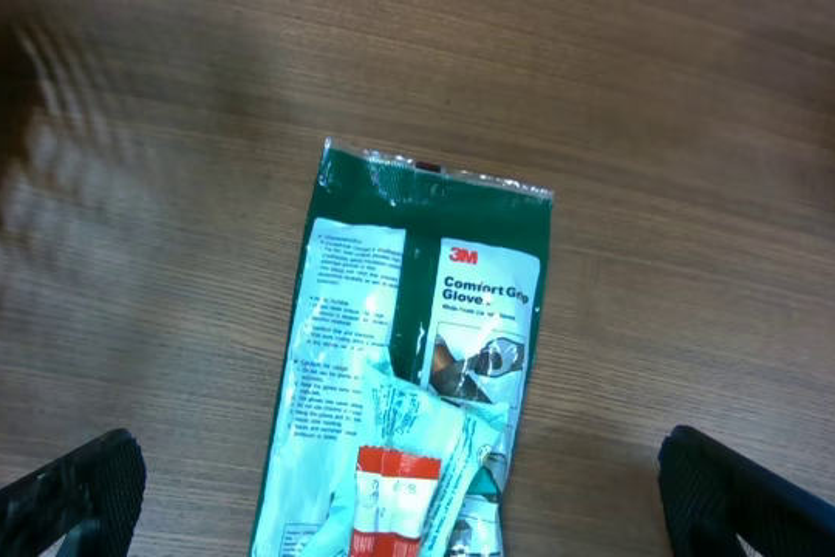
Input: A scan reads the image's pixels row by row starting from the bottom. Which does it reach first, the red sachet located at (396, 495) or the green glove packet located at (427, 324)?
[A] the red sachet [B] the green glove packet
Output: A
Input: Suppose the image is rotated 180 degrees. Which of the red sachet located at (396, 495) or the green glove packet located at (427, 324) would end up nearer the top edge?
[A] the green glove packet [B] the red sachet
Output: B
